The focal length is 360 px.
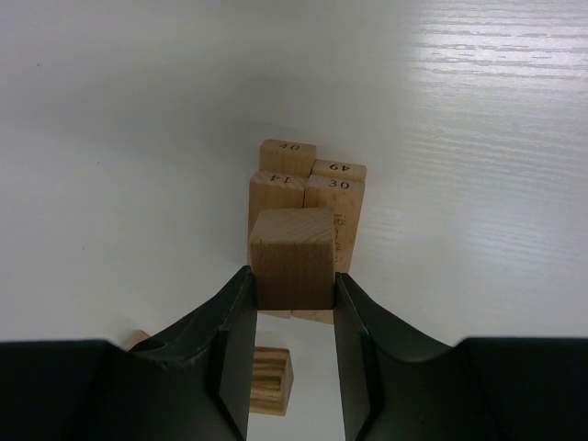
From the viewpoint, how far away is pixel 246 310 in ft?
0.37

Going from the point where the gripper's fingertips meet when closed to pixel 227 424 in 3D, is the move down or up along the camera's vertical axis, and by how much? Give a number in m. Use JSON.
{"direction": "down", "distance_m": 0.025}

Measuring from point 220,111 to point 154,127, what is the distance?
38 mm

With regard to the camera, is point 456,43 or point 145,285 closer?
point 456,43

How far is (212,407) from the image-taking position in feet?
0.23

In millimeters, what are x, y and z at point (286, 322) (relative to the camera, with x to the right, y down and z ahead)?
(-9, 63, 231)

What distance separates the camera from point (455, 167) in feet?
0.54

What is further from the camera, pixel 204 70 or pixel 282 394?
pixel 282 394

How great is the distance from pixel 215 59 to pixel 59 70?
0.273ft

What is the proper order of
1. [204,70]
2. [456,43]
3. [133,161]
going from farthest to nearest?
[133,161]
[204,70]
[456,43]

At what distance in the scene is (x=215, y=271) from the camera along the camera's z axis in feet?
0.72

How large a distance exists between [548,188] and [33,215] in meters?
0.29

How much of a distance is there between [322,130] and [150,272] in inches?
5.70

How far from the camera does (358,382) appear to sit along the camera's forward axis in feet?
0.28

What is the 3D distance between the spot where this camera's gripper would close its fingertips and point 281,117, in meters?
0.07

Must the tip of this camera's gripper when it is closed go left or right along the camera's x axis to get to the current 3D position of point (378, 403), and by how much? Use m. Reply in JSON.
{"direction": "right", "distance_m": 0.017}

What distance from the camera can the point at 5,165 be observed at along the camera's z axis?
212 mm

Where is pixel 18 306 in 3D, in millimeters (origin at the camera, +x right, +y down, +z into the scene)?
(-216, 62, 274)

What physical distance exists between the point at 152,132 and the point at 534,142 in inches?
7.08

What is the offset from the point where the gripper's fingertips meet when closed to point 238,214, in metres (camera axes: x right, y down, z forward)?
(-0.031, -0.027, 0.050)

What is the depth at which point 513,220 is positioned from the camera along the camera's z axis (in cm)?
17.2

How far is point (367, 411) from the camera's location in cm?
7.3

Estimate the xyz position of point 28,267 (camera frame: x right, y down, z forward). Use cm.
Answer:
(-19.1, 3.0, 25.1)

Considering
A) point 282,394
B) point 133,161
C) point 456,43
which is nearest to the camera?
point 456,43

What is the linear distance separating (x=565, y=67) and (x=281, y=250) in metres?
0.13

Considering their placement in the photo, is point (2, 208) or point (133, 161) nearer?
point (133, 161)

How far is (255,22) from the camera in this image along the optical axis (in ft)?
0.50
